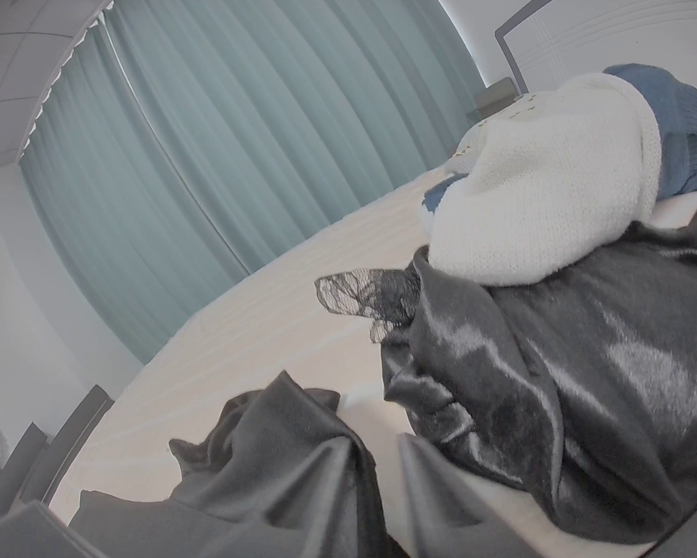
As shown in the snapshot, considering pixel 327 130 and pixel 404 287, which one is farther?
pixel 327 130

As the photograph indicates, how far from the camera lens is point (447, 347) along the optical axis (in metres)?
0.08

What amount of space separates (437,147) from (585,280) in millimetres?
1415

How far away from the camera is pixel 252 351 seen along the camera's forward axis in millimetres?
304

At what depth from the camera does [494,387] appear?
62mm

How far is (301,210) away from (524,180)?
4.437 feet

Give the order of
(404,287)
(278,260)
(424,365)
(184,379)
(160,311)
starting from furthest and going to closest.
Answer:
(160,311), (278,260), (184,379), (404,287), (424,365)

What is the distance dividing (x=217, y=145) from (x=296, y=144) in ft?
1.52

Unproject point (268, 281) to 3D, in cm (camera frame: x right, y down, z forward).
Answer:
(-23.9, 0.4, 71.7)

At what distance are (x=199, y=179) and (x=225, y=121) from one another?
364 mm

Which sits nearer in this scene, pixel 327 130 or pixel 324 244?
pixel 324 244

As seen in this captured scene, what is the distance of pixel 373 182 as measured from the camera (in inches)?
50.48

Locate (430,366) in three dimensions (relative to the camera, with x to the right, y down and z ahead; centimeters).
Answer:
(3.1, 3.3, 8.5)

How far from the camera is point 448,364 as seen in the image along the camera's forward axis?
0.08m

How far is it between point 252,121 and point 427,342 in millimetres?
1507

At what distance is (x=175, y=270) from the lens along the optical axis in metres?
1.51

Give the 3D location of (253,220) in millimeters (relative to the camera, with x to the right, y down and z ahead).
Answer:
(-551, -346, 1387)

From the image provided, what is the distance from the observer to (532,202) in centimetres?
8.6

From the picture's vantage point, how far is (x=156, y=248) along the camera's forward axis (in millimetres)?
1451

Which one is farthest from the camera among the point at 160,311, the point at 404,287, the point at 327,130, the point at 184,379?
the point at 160,311

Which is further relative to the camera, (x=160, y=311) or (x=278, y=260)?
(x=160, y=311)

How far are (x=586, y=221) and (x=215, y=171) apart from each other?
160.3 centimetres

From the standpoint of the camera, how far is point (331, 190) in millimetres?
1310
